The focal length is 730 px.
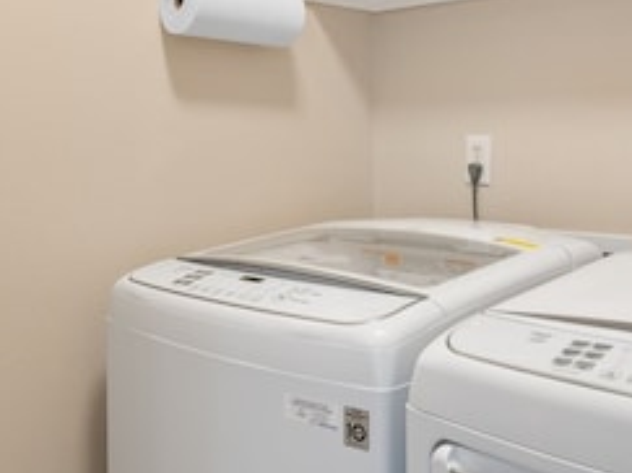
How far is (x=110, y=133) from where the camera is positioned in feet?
4.56

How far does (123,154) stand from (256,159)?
0.32 metres

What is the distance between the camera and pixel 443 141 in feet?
5.81

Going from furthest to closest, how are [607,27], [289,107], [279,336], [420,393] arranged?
[289,107]
[607,27]
[279,336]
[420,393]

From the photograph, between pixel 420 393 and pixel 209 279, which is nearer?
pixel 420 393

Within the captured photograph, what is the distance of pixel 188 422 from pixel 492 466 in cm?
51

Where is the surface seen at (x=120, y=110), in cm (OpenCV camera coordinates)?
(-36, -24, 140)

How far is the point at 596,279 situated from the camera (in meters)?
1.01

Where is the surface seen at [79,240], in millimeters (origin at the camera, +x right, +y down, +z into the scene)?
(-410, -4, 1374)

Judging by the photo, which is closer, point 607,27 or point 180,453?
point 180,453

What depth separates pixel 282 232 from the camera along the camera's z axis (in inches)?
60.8

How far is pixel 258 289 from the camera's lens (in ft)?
3.64

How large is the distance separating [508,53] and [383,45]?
0.38 m

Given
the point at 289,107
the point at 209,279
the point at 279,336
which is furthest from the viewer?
the point at 289,107

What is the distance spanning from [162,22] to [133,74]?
0.12 metres

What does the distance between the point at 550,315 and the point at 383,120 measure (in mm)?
1098

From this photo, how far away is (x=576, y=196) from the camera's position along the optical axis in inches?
60.9

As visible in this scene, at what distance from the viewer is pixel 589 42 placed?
1478mm

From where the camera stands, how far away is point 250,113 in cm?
162

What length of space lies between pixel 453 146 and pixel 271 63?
48 cm

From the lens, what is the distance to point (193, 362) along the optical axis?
1.10m

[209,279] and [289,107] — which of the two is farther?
[289,107]

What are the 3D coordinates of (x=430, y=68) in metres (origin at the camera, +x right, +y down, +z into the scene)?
(0.29, -0.42, 1.77)
